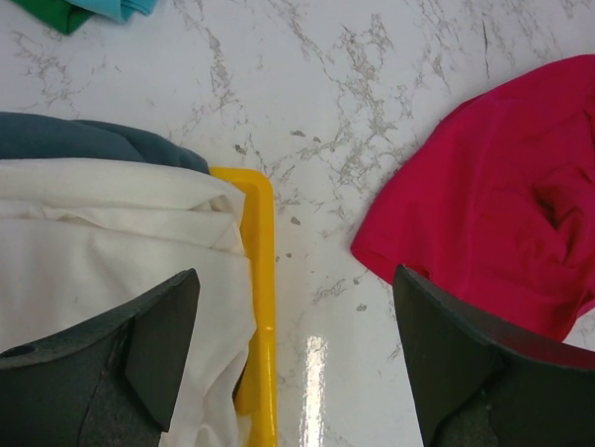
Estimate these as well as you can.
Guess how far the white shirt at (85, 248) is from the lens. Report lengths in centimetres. 22.2
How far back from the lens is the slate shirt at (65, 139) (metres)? 0.247
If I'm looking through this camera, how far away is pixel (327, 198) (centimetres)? 38.7
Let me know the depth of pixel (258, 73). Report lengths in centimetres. 39.9
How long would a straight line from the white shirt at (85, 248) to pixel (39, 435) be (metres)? 0.181
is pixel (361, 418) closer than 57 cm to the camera Yep
